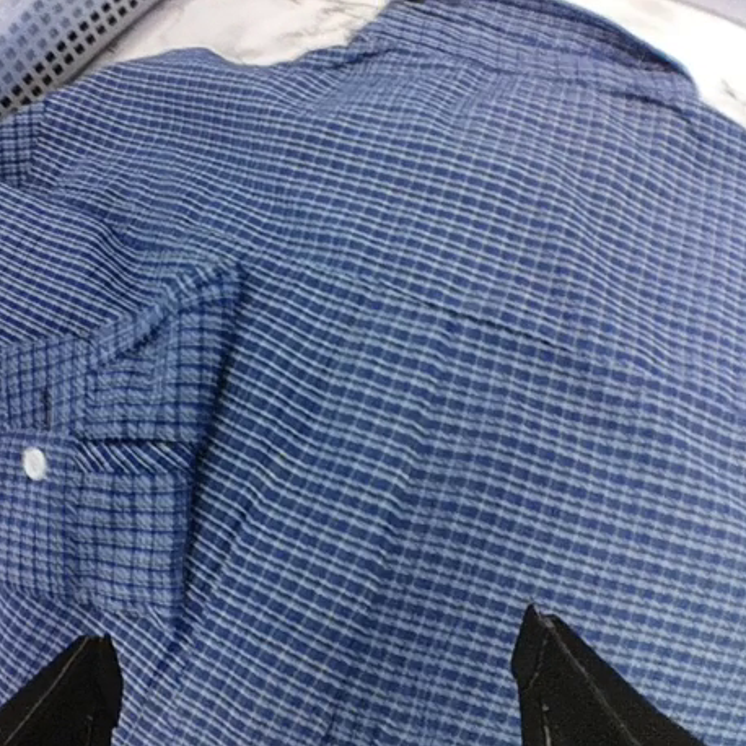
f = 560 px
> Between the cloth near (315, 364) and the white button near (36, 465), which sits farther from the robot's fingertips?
the white button
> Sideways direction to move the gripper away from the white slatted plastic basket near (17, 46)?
right
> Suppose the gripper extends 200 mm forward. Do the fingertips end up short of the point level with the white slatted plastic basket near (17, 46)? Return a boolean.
true
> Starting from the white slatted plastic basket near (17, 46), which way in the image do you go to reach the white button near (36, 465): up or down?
down
